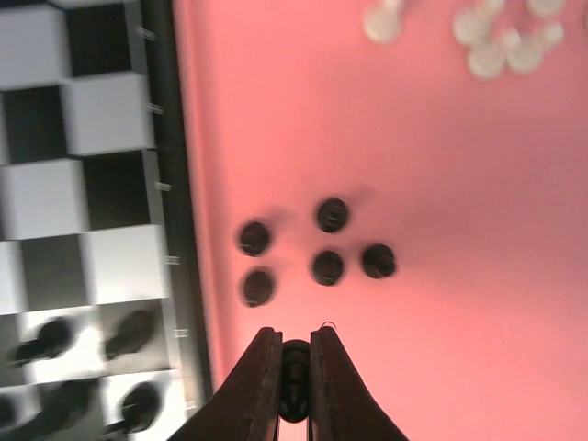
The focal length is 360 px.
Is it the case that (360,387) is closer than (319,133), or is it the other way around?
(360,387)

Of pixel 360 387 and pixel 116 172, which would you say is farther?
pixel 116 172

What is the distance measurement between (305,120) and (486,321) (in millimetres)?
124

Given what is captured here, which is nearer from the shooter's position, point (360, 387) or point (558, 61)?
point (360, 387)

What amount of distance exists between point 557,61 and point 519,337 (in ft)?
0.414

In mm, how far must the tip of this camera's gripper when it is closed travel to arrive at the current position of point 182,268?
77

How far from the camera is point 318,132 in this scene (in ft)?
0.535

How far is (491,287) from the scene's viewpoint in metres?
0.164

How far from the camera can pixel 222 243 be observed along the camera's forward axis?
164 millimetres

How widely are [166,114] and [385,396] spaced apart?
0.525 ft

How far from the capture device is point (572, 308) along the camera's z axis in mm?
163

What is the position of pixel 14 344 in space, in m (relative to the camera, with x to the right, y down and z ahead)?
(-0.122, 0.054, 0.155)

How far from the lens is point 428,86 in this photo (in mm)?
162

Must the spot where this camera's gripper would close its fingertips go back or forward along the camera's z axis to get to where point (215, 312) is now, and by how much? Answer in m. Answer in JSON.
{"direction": "forward", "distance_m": 0.060}

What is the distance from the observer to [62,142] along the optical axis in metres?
0.152

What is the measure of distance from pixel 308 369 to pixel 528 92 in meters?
0.156

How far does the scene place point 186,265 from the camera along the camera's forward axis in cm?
15.4

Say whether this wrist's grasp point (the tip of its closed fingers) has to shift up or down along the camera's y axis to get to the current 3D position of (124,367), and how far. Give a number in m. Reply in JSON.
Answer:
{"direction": "down", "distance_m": 0.030}

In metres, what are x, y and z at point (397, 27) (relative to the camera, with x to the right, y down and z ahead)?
(0.046, -0.086, 0.159)

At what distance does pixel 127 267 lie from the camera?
0.153 metres

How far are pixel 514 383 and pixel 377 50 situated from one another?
0.166 meters

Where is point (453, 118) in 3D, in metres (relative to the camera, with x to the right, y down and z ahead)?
(0.072, -0.046, 0.162)

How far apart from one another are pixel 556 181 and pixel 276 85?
0.134 meters

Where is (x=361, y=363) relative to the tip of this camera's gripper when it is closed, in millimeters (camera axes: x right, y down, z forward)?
(30, 32, 70)

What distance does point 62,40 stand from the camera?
152 millimetres
